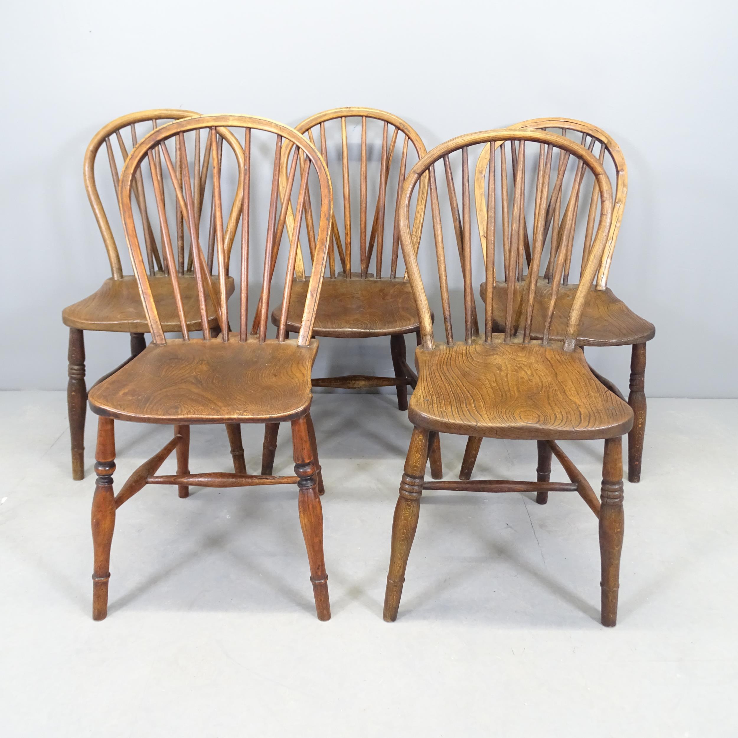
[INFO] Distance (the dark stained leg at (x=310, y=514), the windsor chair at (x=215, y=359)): 1.3 ft
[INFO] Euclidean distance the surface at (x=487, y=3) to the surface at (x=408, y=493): 4.2 ft
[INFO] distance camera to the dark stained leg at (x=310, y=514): 6.2 ft
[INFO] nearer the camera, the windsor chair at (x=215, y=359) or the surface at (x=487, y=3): The windsor chair at (x=215, y=359)
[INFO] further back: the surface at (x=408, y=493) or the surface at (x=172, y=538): The surface at (x=172, y=538)
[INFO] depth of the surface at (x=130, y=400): 6.1 ft
